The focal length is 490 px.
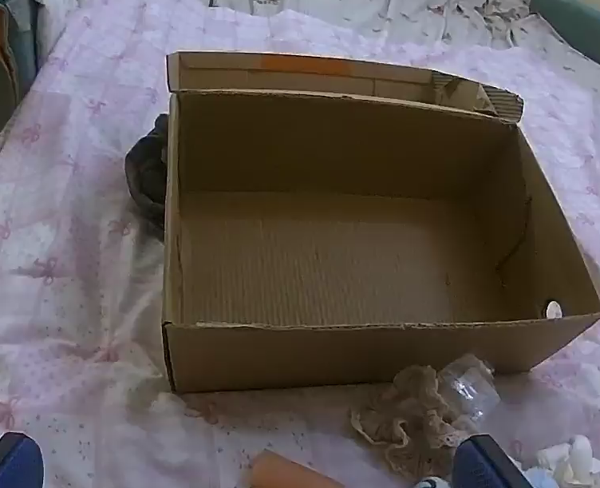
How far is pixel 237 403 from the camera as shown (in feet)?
0.96

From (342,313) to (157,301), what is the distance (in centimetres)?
13.8

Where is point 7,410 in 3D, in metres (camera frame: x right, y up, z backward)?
(-0.181, -0.101, -0.254)

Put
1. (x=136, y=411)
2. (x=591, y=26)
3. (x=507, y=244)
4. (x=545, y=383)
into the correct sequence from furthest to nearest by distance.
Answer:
(x=591, y=26), (x=507, y=244), (x=545, y=383), (x=136, y=411)

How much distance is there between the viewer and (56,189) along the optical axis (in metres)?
0.41

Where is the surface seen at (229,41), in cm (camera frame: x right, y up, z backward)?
(-12.4, 38.0, -86.1)

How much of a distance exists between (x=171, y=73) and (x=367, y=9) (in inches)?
40.96

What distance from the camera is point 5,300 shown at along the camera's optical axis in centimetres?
32.3

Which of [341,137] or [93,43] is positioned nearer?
[341,137]

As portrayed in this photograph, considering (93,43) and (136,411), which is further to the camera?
(93,43)

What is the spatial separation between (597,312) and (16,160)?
1.758 feet

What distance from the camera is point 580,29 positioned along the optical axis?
1.28m

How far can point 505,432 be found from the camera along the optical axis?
0.960 ft

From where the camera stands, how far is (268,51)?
83.9 cm

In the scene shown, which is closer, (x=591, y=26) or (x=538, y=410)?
(x=538, y=410)

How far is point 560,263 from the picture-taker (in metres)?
0.34

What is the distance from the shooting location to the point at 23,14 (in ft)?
1.57

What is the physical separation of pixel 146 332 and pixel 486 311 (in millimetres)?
273

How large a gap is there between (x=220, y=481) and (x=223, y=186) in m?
0.24

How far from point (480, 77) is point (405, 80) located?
464mm

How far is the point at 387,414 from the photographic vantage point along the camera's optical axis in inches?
11.26

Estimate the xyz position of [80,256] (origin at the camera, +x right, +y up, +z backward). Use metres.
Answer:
(-0.177, -0.008, -0.369)

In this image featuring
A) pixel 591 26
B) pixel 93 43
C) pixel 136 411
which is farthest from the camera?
pixel 591 26
